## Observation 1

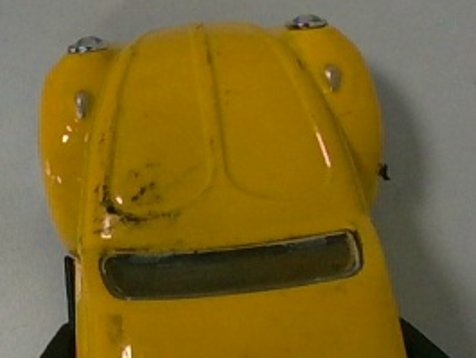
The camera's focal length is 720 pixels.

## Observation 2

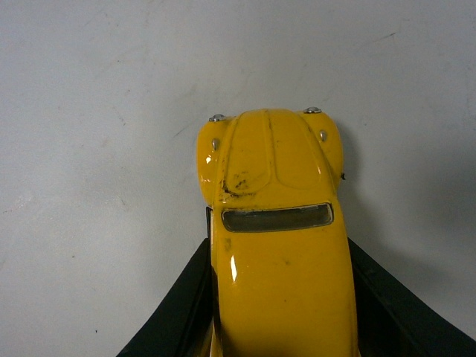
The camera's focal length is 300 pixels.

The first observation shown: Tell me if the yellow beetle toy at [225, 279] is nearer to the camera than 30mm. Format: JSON {"answer": false}
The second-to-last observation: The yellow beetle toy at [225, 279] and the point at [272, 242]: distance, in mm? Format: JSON {"answer_mm": 8}
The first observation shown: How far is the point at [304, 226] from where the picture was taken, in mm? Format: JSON {"answer_mm": 87}
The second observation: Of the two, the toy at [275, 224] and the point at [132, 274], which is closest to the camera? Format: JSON {"answer": "toy at [275, 224]"}
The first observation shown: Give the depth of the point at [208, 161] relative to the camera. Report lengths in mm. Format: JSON {"answer_mm": 88}
